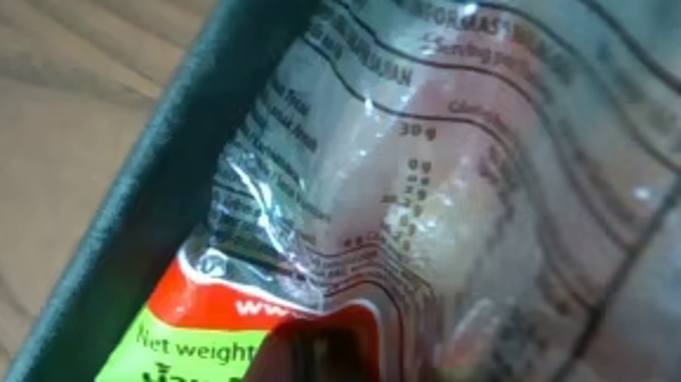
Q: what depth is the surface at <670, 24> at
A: 4.9 inches
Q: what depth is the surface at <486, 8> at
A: 5.1 inches
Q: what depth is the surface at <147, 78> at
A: 7.0 inches
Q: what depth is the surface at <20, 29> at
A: 7.7 inches
